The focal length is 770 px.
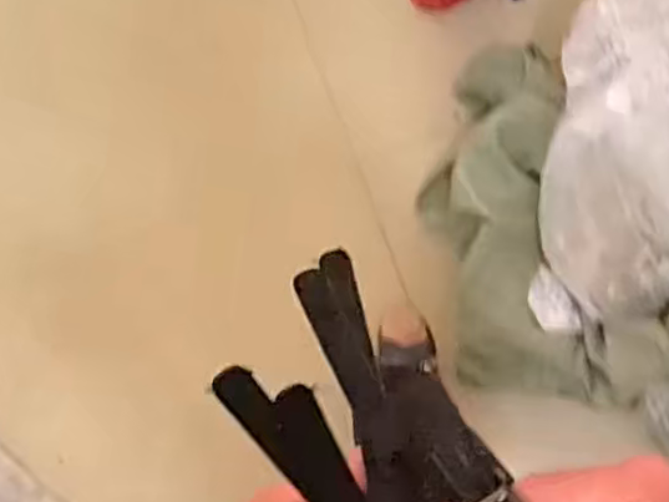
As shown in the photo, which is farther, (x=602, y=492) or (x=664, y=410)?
(x=664, y=410)

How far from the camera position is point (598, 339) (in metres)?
1.040

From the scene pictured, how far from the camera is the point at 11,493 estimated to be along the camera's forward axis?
116.8 cm

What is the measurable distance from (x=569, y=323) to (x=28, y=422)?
0.799 metres

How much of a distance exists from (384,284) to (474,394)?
0.722ft

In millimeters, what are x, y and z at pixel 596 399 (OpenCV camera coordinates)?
(374, 214, 1039)

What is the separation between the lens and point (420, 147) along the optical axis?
3.928ft

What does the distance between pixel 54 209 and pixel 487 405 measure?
71.1cm

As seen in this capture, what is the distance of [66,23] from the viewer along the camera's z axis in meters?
1.289

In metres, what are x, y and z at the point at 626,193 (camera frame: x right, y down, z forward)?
(0.386, -0.078, 0.960)

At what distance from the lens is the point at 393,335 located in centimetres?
111.0

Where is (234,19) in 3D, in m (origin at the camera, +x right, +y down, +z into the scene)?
(-0.136, -0.355, 1.273)

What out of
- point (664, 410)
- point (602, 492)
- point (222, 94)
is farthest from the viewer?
point (222, 94)

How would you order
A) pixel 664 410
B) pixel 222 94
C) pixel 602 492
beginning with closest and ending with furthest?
pixel 602 492
pixel 664 410
pixel 222 94

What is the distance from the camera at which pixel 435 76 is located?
46.53 inches

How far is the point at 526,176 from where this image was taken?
105.7 cm

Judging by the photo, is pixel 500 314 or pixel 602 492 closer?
pixel 602 492

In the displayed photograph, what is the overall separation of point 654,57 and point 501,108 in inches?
8.70

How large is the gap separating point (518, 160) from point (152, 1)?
61.4cm

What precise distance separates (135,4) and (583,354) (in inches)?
33.64

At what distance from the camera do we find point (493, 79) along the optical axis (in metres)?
1.077

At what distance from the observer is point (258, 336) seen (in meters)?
1.283
